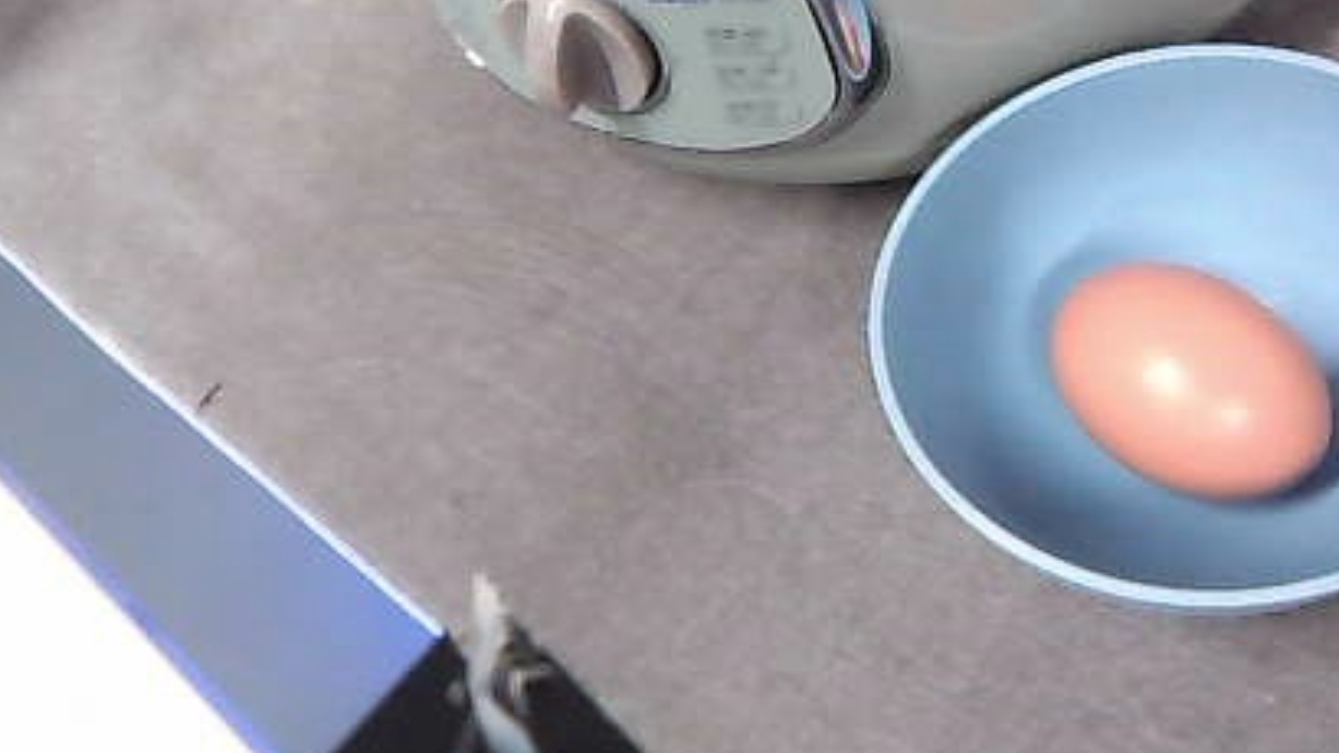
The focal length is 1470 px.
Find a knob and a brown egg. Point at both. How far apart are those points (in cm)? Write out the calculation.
Knob: at (587, 57), depth ≈ 32.3 cm
Brown egg: at (1176, 368), depth ≈ 30.2 cm
Offset in the image plane ≈ 13.7 cm
Depth offset = 32.3 − 30.2 = 2.1 cm
Distance = √(offset in the image plane² + depth offset²) = √(13.7² + 2.1²) = 13.9 cm
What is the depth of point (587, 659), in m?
0.359
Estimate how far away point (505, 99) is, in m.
0.442
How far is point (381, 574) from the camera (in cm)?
38.9
